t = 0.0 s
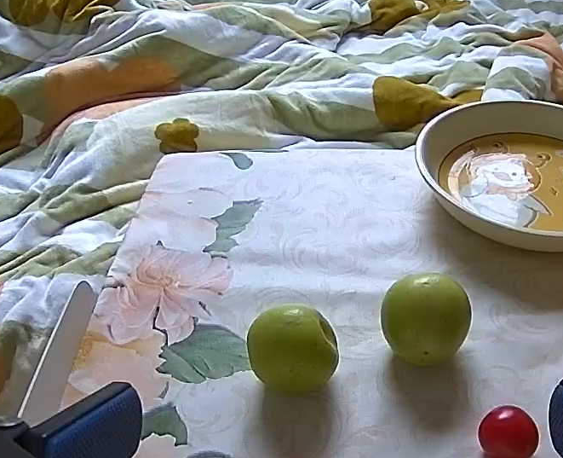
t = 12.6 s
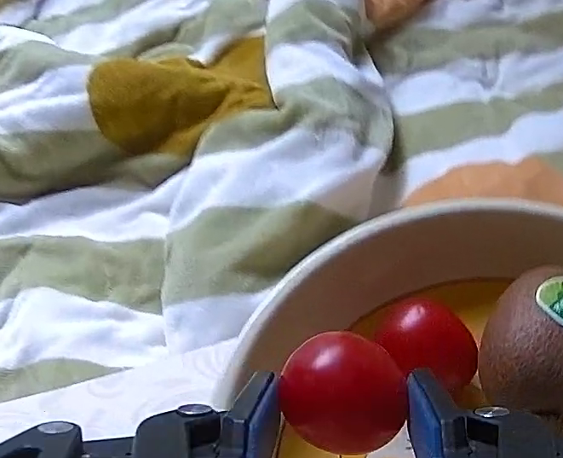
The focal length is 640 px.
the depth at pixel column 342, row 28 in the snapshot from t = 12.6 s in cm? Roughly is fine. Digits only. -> 59
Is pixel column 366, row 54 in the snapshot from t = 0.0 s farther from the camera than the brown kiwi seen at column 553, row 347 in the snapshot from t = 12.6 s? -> Yep.
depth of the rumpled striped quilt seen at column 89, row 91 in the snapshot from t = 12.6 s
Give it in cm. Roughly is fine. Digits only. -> 53
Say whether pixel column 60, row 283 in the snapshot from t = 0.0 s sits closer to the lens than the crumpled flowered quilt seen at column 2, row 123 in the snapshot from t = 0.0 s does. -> Yep.
